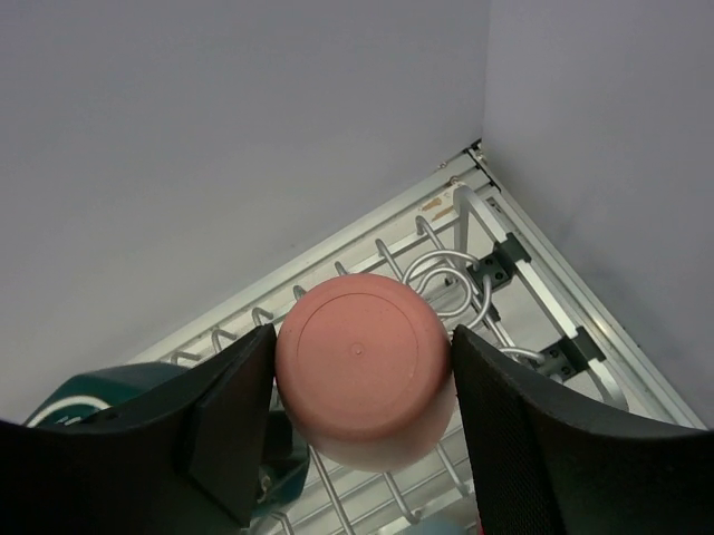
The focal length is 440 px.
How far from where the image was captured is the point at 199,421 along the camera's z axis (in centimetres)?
8.0

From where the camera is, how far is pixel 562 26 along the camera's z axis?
0.319m

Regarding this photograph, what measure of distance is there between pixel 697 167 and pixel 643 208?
0.232 feet

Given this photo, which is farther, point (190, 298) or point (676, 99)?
point (190, 298)

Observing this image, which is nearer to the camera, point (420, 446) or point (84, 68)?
point (420, 446)

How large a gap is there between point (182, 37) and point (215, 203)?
163 mm

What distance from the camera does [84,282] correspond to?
409 mm

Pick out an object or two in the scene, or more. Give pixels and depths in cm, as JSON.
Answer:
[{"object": "pink cup", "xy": [359, 389], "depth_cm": 13.0}]

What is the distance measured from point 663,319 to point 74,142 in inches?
19.83

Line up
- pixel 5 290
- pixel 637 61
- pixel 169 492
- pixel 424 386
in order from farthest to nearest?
pixel 5 290 > pixel 637 61 > pixel 424 386 > pixel 169 492

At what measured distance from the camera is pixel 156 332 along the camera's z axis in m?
0.535

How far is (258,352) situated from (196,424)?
0.044 m

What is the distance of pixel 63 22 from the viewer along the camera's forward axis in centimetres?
24.0

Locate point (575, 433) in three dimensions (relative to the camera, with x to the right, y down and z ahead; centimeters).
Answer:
(2.9, 2.2, 6.1)

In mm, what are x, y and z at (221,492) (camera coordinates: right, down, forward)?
(-31, 46, 92)

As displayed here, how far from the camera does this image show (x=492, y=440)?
101 mm

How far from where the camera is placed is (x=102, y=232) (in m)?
0.372

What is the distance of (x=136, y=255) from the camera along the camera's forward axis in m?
0.416
